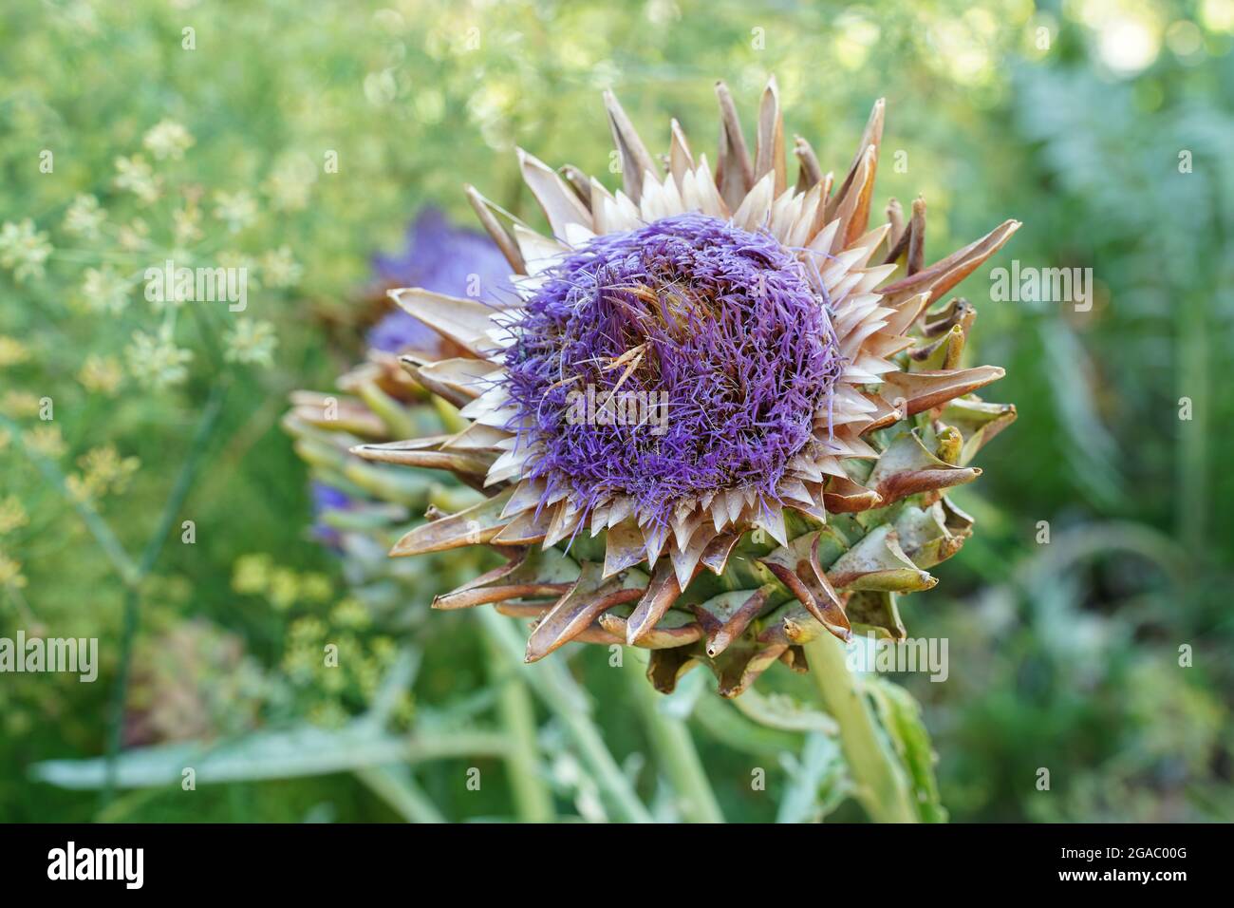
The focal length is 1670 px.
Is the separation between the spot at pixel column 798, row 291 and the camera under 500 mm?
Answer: yes
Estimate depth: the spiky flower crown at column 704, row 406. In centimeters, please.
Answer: 32.9 cm
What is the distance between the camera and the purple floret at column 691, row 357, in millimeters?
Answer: 330 mm
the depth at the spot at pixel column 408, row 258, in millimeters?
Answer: 492 mm
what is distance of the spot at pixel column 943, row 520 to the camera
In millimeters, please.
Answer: 335 mm
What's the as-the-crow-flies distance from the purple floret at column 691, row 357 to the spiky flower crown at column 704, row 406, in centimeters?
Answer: 1.0 cm
